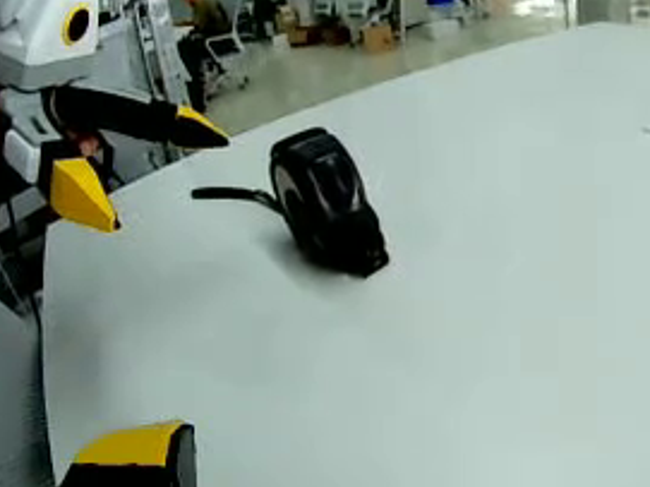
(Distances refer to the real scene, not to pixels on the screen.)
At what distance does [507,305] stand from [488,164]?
0.191 meters

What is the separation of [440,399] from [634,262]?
5.75 inches

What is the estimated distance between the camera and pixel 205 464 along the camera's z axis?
232 millimetres

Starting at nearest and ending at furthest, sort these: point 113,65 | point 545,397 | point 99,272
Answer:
point 545,397 < point 99,272 < point 113,65

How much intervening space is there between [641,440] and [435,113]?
18.06 inches

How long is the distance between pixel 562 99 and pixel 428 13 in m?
4.694

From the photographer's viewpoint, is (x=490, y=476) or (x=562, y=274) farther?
(x=562, y=274)

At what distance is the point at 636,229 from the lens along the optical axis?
28.4 centimetres

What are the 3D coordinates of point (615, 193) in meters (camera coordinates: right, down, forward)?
(0.211, -0.035, 0.327)

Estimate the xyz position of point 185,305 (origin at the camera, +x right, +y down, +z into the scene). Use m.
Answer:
(-0.102, 0.045, 0.357)

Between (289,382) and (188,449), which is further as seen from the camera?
(289,382)

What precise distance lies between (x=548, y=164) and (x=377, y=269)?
0.185 meters

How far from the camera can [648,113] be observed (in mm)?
431

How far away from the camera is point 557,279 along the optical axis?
10.66 inches

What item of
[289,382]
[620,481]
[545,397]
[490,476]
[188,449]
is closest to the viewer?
[188,449]

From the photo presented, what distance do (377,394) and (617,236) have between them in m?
0.184

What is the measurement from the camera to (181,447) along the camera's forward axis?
10.6cm

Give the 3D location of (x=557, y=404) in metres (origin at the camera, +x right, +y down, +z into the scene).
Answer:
(0.098, 0.075, 0.202)

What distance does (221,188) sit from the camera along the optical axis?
0.515 m

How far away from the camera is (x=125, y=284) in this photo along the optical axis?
40.9cm

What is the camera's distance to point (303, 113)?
2.380 ft

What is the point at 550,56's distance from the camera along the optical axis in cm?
68.8

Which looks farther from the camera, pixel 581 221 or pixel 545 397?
pixel 581 221
